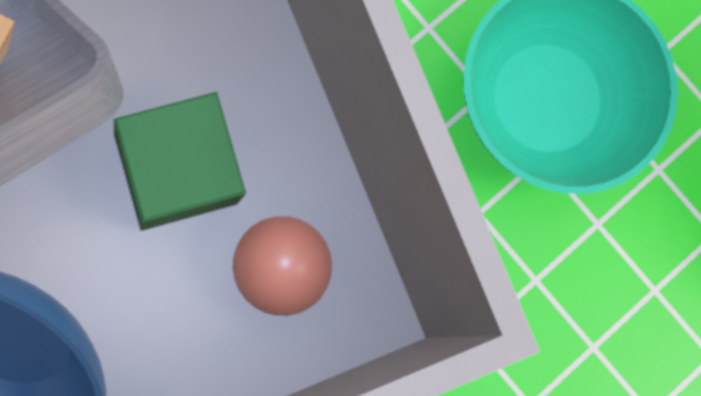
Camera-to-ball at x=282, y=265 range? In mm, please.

527 mm

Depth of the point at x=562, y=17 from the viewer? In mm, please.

594 mm

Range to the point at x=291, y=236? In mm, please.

532 mm

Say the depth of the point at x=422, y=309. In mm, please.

562 mm

